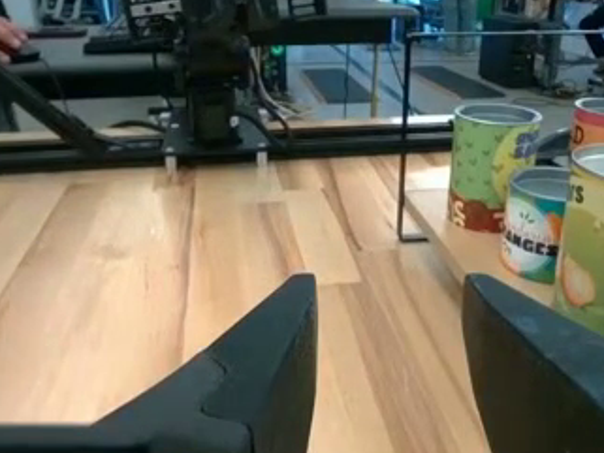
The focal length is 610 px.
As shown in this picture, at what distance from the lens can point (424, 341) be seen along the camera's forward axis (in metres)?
0.410

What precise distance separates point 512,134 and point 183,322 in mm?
267

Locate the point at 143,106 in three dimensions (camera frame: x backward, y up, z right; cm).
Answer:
(-104.4, 20.3, -26.4)

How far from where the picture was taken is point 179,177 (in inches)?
27.93

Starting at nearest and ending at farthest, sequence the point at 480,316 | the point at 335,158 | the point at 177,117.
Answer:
1. the point at 480,316
2. the point at 335,158
3. the point at 177,117

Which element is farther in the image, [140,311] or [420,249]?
[420,249]

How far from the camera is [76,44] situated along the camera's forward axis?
3.869 feet

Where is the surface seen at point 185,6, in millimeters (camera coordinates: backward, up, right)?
(-529, 190, -100)

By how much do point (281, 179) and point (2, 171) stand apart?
1.061ft

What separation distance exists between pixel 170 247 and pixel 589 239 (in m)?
0.360

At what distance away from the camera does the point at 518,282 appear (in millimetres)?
384

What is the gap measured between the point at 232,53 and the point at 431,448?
509 millimetres

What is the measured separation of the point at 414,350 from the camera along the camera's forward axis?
1.318 ft

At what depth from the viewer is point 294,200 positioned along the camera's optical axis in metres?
0.644

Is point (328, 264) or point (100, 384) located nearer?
point (100, 384)

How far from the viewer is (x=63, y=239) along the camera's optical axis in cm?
56.8

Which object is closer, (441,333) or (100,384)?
(100,384)

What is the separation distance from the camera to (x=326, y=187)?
677 millimetres

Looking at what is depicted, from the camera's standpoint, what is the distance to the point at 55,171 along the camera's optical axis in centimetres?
73.5

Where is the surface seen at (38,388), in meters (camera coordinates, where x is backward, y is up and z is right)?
(-0.379, -0.095, -0.155)

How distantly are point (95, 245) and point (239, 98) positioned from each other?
30.5 centimetres

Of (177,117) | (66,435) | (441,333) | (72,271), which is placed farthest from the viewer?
(177,117)

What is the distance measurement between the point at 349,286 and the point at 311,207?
6.32 inches
